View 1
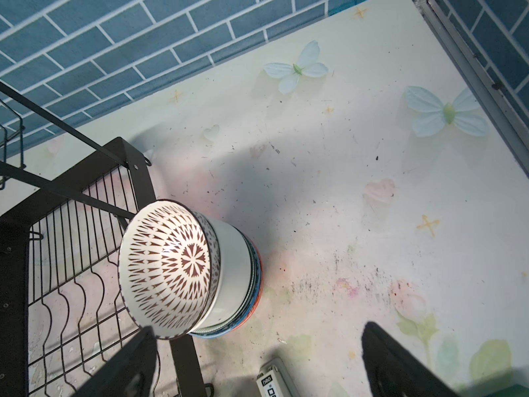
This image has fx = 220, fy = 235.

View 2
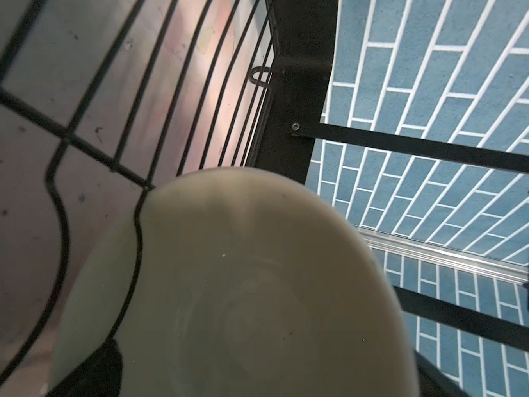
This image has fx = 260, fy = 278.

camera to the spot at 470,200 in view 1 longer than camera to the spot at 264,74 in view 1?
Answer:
No.
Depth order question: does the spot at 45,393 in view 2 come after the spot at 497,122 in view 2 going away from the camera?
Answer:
No.
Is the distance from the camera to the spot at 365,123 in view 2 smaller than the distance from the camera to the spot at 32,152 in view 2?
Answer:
No.
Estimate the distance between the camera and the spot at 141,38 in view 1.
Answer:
Maybe 43.1 cm.
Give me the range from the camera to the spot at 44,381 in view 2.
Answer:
9.7 cm.
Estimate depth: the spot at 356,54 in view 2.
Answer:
That's 39.8 cm.
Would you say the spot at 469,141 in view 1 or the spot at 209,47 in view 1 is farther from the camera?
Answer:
The spot at 209,47 in view 1 lies farther out.
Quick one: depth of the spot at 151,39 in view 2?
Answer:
Somewhere near 11.6 cm.
